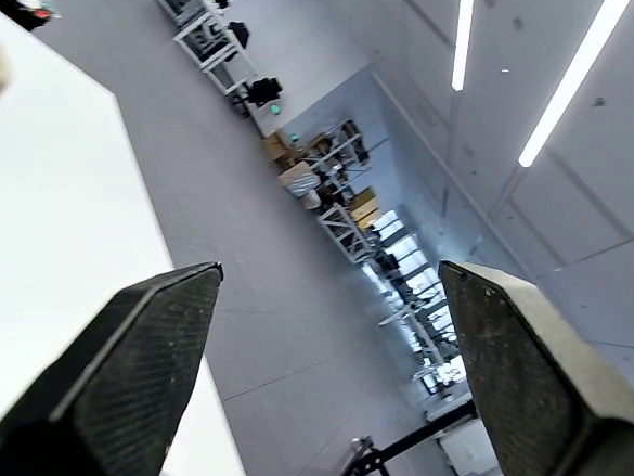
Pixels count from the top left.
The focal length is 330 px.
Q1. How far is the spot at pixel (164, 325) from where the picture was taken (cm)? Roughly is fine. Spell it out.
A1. seven centimetres

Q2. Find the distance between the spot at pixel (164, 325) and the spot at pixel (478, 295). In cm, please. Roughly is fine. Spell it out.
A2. seven centimetres

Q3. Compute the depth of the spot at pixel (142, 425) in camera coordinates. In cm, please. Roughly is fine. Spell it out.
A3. six centimetres

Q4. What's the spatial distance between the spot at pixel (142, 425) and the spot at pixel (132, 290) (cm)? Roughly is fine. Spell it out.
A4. three centimetres

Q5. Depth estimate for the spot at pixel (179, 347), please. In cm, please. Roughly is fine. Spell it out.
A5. eight centimetres

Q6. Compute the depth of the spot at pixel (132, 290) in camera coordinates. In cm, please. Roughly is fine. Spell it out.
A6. seven centimetres

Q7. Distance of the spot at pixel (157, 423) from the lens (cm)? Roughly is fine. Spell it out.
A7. seven centimetres

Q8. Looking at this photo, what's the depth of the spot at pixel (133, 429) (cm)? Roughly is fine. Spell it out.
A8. six centimetres

